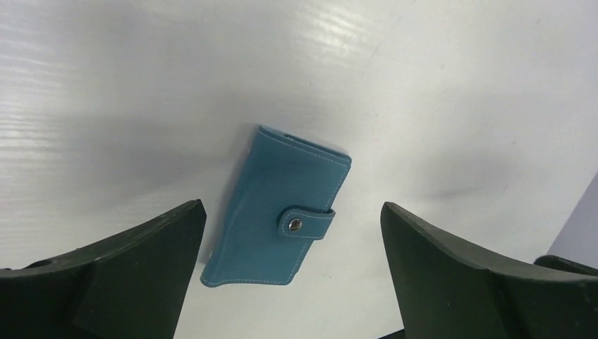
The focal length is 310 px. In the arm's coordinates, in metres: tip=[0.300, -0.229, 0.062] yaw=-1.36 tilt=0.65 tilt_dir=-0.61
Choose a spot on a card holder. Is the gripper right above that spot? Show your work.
Card holder: pixel (279, 217)
Where the gripper would land: (264, 176)
Gap right in the image ≈ 0.009 m
Gap up in the image ≈ -0.033 m
Image right, in the arm's axes = (cos(yaw), sin(yaw)) = (cos(-1.36), sin(-1.36)) = (0.209, -0.978)
Image up, in the arm's axes = (-sin(yaw), cos(yaw)) = (0.978, 0.209)
Move = gap right × image right + gap up × image up = 0.009 × (0.209, -0.978) + (-0.033) × (0.978, 0.209) = (-0.030, -0.016) m
Target = tip + move = (0.300, -0.229) + (-0.030, -0.016) = (0.270, -0.245) m
Length of the move = √((-0.030)² + (-0.016)²) = 0.034 m
Lined up (within 0.02 m)? 0.034 ≥ 0.02, so no
